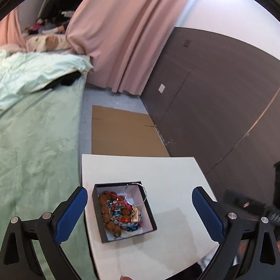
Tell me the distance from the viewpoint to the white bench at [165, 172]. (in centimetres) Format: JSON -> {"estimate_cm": 42.1}
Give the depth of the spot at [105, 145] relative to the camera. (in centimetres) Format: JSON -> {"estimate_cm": 101.3}
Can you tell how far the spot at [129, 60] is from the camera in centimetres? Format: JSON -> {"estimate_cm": 138.0}
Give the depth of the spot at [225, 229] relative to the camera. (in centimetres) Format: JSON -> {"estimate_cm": 5.3}
